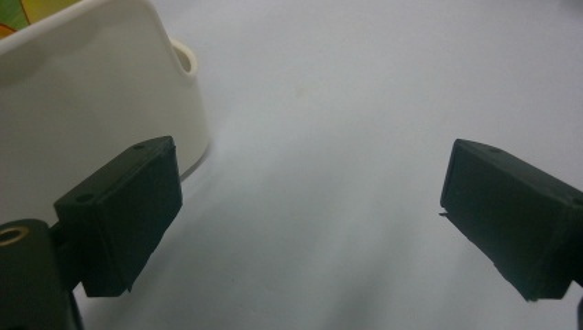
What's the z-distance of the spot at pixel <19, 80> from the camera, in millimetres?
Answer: Relative to the camera, the spot at pixel <19, 80> sits at a depth of 75 millimetres.
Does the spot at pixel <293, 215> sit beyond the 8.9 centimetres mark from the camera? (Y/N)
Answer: Y
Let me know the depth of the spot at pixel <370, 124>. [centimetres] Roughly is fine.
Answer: Along the camera's viewing axis, the spot at pixel <370, 124> is 17 centimetres out.
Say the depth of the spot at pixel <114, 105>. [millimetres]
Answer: The spot at pixel <114, 105> sits 99 millimetres from the camera.
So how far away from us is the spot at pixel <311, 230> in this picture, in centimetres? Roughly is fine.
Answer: The distance from the camera to the spot at pixel <311, 230> is 14 centimetres.
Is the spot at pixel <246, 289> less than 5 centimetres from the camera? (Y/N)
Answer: N
